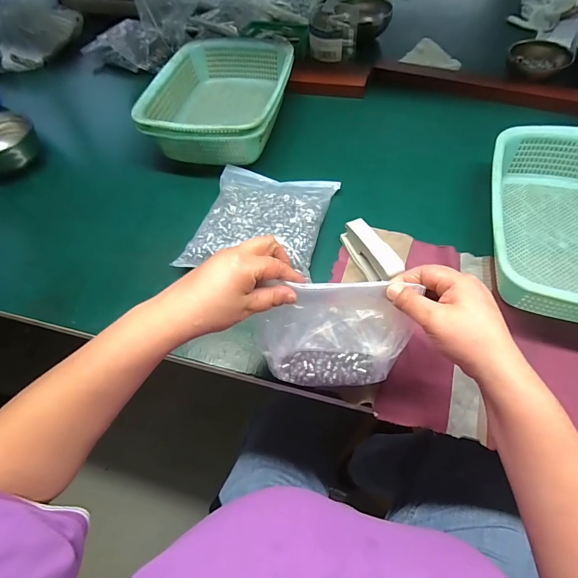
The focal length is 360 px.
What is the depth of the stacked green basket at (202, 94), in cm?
63.7
